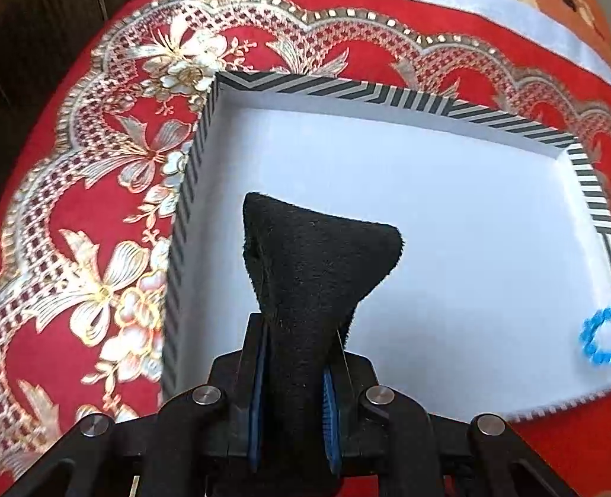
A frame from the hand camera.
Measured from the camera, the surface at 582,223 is 260 mm away.
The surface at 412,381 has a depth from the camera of 195 mm.
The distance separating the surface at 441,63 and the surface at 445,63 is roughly 4 mm.
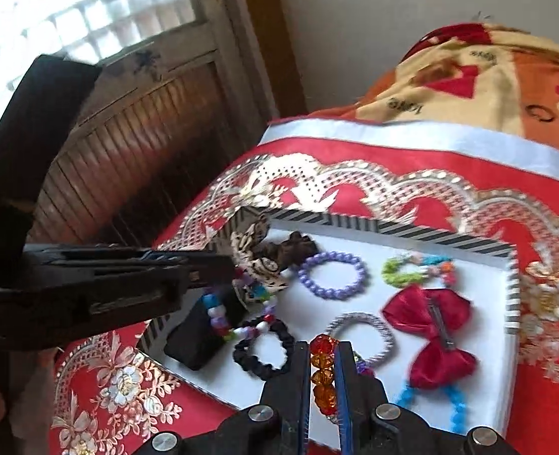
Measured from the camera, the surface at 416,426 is 61 mm away.
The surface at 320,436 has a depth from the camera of 197 mm.
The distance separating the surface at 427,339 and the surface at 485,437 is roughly 202 mm.
